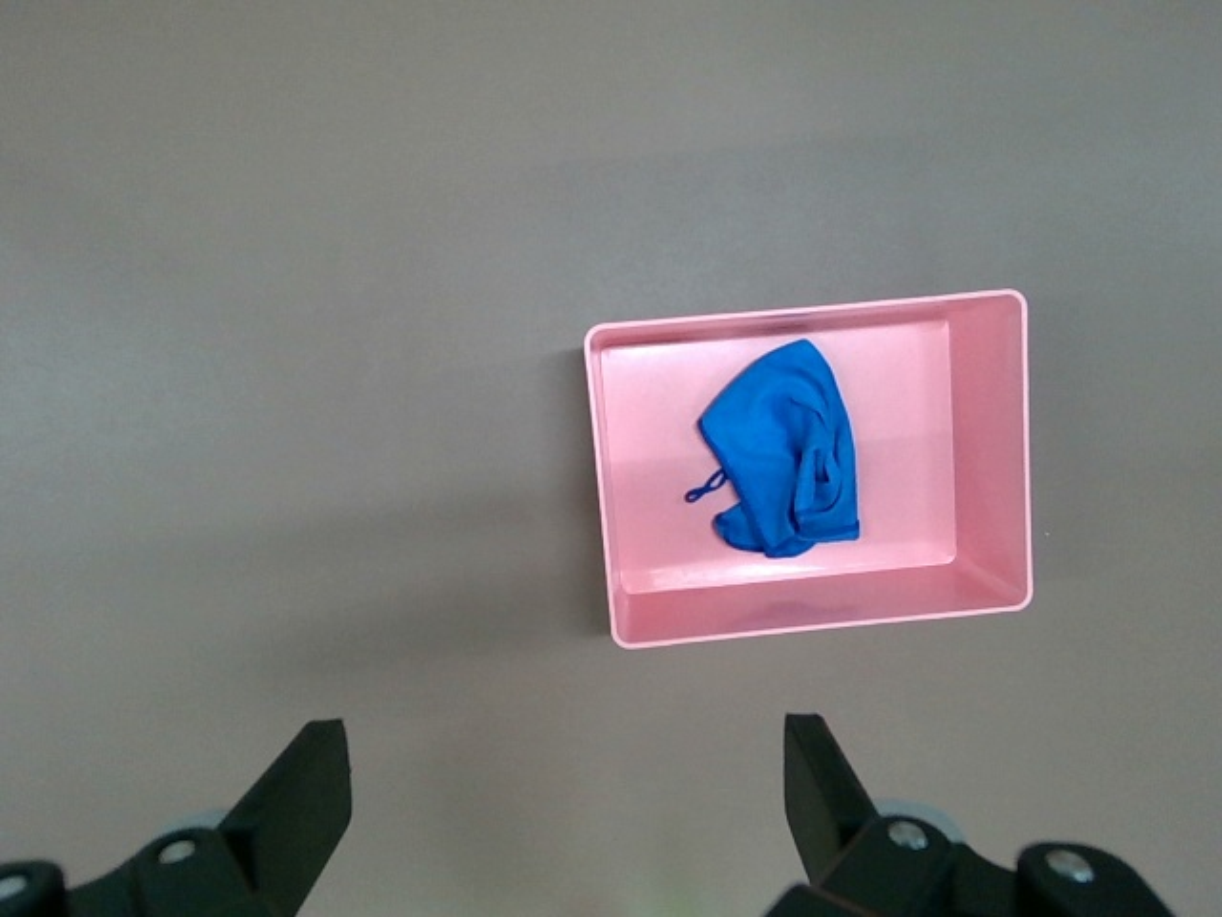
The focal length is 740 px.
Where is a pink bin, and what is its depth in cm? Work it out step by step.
Pixel: (930, 371)
Edge pixels: (600, 487), (1027, 447)
Apparent size = √((1027 - 600)² + (487 - 447)²) = 429 px
Real size ≈ 33.7 cm
Distance = focal length × real size / apparent size = 740 × 33.7 / 429 = 58.1 cm
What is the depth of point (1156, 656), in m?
0.670
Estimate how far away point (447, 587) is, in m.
0.649
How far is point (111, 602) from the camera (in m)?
0.645
